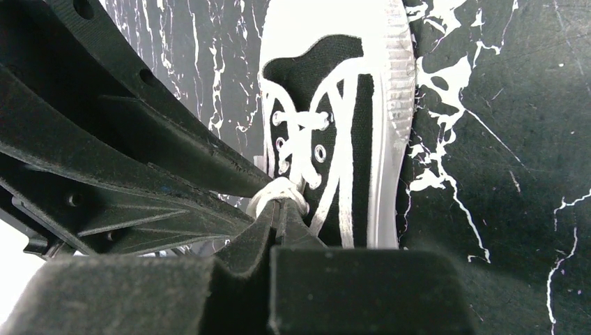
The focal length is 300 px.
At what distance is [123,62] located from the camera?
0.410 ft

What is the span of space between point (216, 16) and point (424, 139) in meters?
0.226

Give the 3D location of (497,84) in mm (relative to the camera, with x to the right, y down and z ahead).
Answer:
(86, -37, 128)

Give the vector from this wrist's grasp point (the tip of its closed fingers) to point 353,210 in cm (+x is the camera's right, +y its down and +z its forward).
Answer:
(3.4, 0.0, -1.4)

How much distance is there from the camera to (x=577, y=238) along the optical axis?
0.118 metres

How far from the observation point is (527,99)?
0.121m

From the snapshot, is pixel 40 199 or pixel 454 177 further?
pixel 454 177

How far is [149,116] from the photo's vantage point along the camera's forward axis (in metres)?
0.131

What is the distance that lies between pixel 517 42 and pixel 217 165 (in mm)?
140

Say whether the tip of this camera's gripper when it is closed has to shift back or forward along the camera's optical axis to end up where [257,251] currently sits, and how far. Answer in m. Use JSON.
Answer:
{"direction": "back", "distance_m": 0.067}

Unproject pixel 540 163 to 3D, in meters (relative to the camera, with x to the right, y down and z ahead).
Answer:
(0.100, -0.003, 0.122)

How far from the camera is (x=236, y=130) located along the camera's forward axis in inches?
11.44

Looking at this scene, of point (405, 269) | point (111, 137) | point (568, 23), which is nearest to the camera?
point (405, 269)

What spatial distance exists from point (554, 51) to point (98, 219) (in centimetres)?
19.7

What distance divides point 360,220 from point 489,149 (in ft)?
0.217

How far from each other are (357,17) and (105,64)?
10.5cm

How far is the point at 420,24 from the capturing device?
0.147m

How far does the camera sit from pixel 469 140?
141 mm

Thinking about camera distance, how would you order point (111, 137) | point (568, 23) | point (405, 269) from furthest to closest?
point (111, 137) > point (568, 23) > point (405, 269)

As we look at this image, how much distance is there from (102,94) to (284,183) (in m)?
0.089

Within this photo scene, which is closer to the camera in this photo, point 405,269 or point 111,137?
point 405,269

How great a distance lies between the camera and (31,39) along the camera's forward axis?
107 millimetres

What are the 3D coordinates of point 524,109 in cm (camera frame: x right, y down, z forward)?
(9.4, -2.5, 12.3)

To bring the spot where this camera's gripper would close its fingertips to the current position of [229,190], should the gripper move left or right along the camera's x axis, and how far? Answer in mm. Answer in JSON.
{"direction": "left", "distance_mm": 28}

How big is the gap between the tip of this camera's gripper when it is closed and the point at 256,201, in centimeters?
1.4

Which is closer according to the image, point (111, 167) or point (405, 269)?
point (405, 269)

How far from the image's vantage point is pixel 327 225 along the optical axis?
0.137 m
